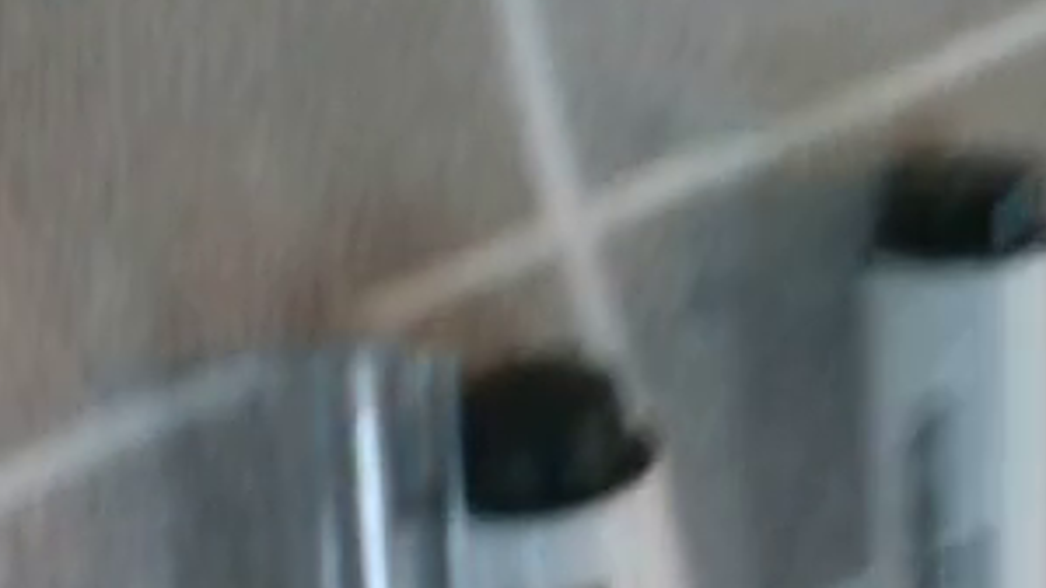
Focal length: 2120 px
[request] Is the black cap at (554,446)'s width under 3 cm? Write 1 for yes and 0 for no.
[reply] 1
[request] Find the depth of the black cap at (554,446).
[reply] 164 mm
